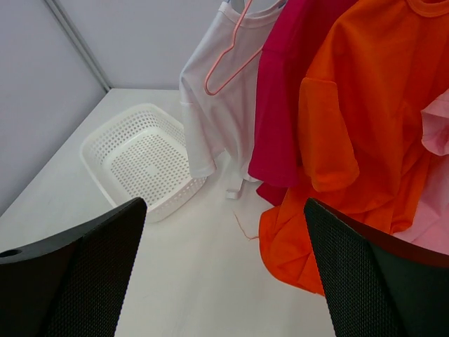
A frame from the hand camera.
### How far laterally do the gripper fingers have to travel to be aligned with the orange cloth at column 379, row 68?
6.8 in right

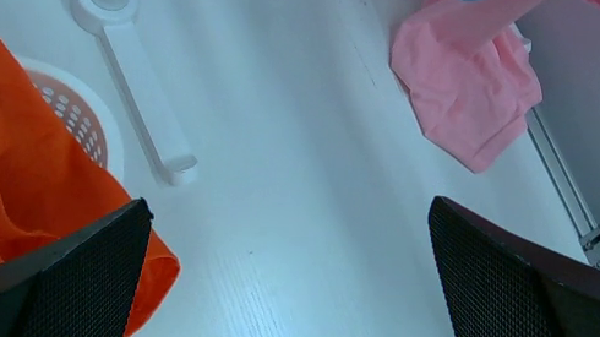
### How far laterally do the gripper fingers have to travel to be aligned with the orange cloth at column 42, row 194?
6.8 in left

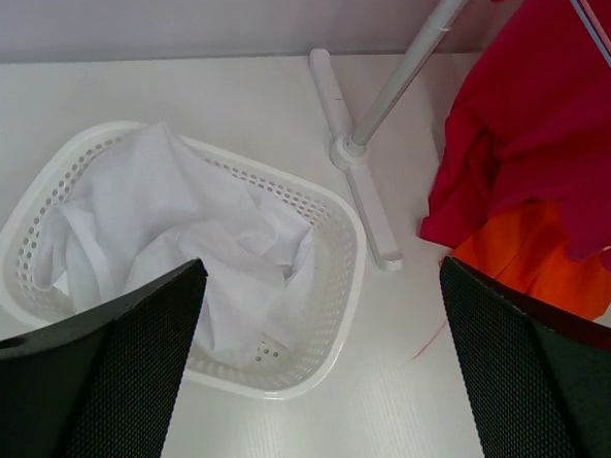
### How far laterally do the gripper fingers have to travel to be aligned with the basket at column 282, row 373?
1.7 in left

